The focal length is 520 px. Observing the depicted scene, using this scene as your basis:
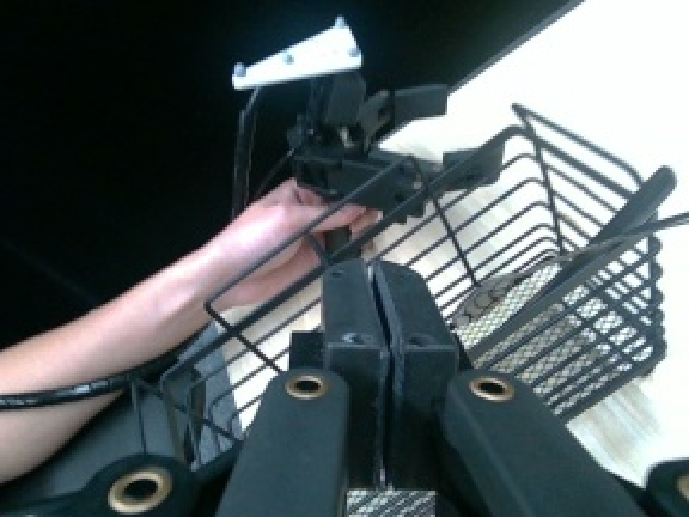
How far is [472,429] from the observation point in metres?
0.064

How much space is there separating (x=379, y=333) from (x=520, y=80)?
0.426 m

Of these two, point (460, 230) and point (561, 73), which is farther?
point (561, 73)

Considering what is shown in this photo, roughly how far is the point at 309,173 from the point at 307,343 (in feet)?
0.776

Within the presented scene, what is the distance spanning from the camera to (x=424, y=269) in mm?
378

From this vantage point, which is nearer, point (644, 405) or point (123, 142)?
point (644, 405)

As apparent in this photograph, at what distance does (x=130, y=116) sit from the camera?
1012mm

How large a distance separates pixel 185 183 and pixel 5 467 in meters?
0.886

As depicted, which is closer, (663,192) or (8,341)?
(663,192)

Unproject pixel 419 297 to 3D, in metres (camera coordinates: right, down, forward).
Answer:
(0.013, 0.007, 0.094)

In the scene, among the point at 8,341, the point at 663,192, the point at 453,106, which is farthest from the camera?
the point at 8,341

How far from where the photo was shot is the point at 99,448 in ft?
1.148

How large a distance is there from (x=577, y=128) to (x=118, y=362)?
37.1 centimetres

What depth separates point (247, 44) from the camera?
3.231 ft

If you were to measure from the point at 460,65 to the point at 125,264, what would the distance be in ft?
3.044

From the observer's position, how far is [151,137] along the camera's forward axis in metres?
1.059

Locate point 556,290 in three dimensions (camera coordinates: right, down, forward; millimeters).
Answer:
(79, 12, 198)

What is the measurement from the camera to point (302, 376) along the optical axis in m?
0.073

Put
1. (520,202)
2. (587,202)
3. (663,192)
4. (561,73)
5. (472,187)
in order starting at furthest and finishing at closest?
(561,73), (520,202), (587,202), (472,187), (663,192)

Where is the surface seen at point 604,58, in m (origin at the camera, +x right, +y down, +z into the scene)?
(0.205, -0.158, 0.422)

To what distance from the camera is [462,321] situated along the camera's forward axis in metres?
0.314

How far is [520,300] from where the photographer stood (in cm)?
31.6

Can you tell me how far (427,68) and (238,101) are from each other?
41.6 cm
